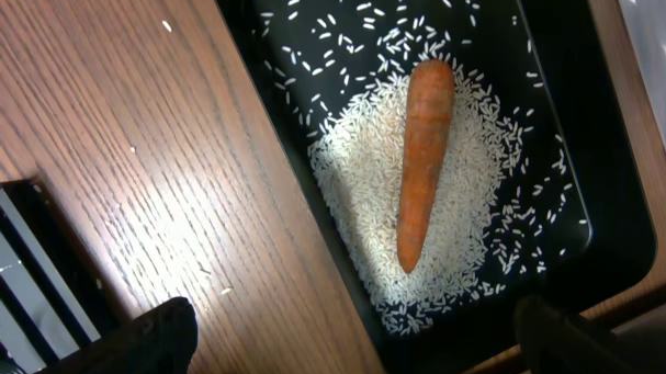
> Distance of the carrot at column 430, row 94 from the gripper fingertips?
Approx. 14.3 cm.
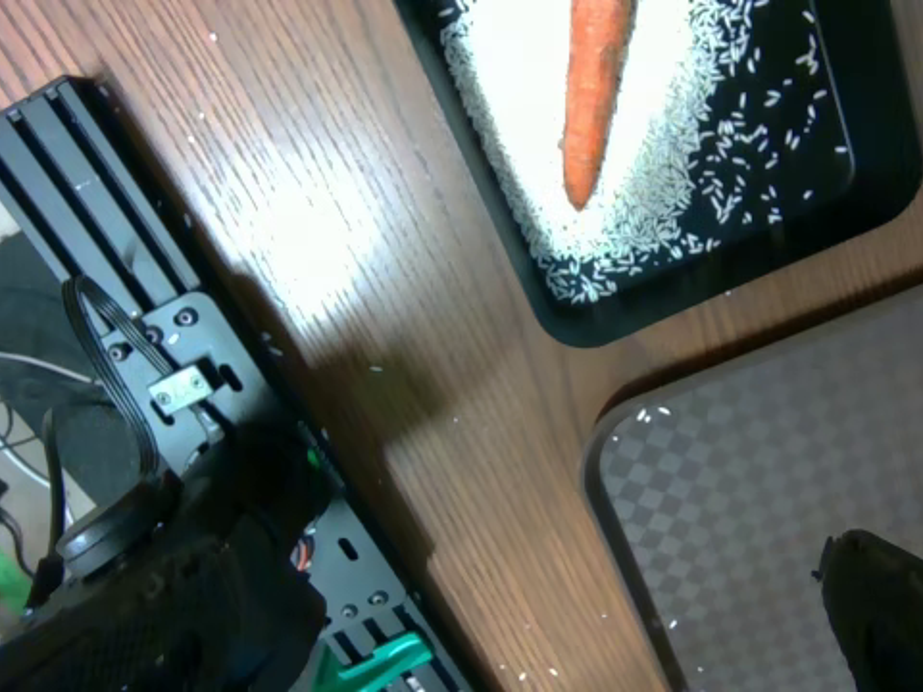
> Distance of the carrot at column 585, row 162 from the gripper fingertips?
Approx. 22.9 cm.
